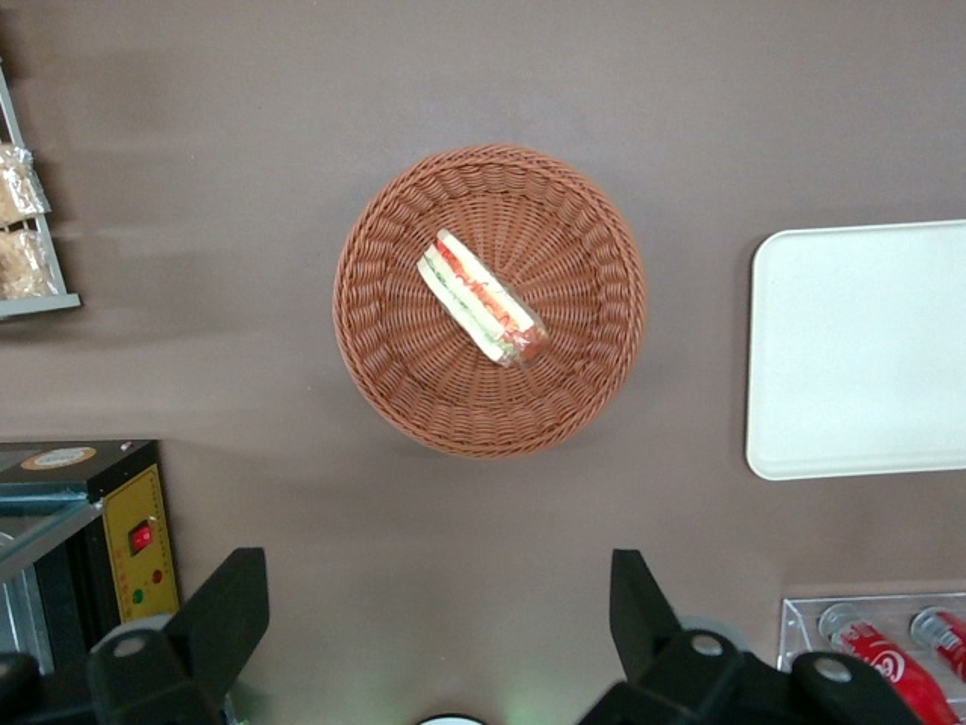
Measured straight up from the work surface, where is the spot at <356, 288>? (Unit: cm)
4.2
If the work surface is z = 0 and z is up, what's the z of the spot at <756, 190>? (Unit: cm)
0.0
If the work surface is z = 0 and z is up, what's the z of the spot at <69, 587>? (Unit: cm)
14.3
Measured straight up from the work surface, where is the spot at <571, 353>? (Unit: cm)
1.7
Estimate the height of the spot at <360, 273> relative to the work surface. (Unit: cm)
4.2
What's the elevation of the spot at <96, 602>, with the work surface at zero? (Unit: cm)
13.5
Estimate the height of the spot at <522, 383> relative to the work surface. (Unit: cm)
1.6
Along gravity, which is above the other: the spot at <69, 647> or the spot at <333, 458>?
spot at <69, 647>
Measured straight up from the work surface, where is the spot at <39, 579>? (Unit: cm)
14.0
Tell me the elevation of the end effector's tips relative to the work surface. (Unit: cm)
45.8
